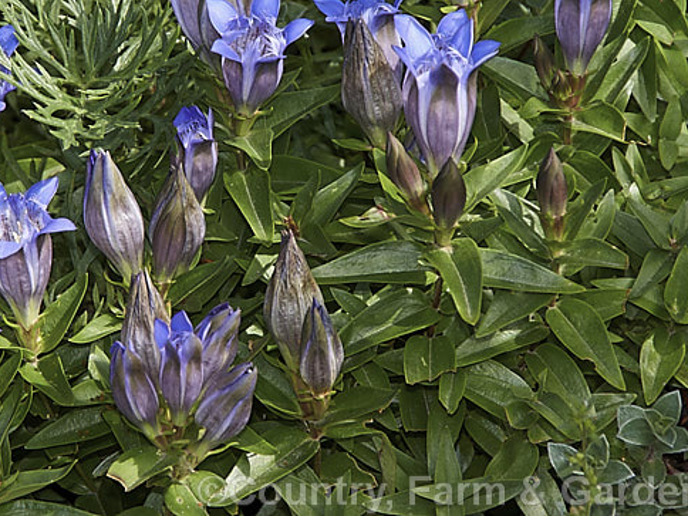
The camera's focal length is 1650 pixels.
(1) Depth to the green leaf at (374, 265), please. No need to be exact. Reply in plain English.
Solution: Relative to the camera, the green leaf at (374, 265) sits at a depth of 377 mm.
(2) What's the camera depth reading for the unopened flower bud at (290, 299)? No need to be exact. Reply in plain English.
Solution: The estimated depth of the unopened flower bud at (290, 299) from the camera is 357 mm.
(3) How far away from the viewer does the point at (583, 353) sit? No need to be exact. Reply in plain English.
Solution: Seen from the camera, the point at (583, 353) lies at a depth of 371 mm.
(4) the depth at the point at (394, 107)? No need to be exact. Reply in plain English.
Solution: The point at (394, 107) appears at a camera distance of 384 mm.
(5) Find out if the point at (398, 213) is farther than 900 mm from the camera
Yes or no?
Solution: no
